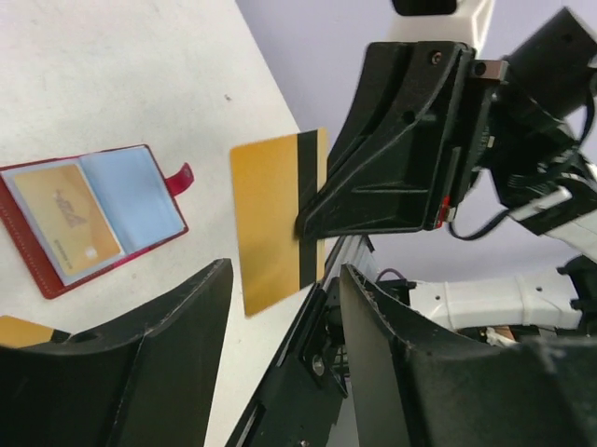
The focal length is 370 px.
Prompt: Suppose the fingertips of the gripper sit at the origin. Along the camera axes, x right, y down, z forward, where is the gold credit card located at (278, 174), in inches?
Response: (-0.1, -1.6, 0.5)

